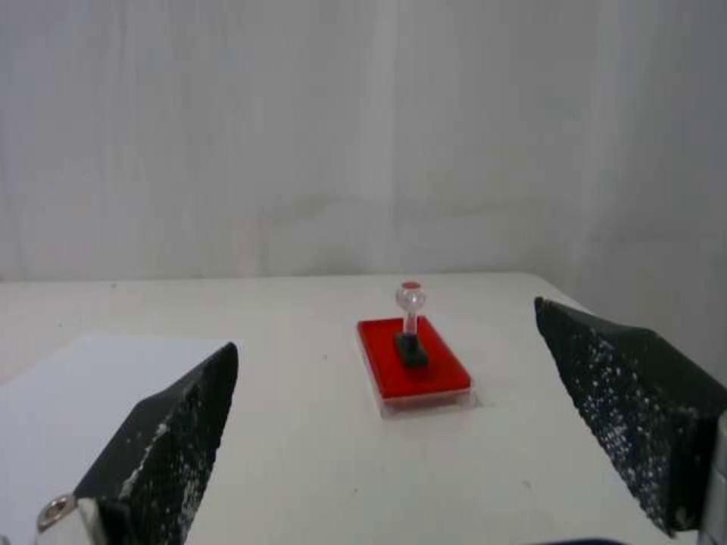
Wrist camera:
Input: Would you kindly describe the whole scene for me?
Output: A pale tabletop stands against a plain, light grey wall, with a white sheet-like area on the left. Right of centre is a shallow red-topped tray or box with clear edges, and on it is a small object with a dark base, a clear stem and a rounded top. Two dark gripper fingers reach in from the lower left and right.
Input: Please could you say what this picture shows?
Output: The picture shows two gripper fingers in front of a pale table, where a small upright object with a rounded top sits on a red, tray-like item.
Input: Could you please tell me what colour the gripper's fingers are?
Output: The gripper's fingers are mostly black.
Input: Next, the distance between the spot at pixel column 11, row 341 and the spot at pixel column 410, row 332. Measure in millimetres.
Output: 504 mm
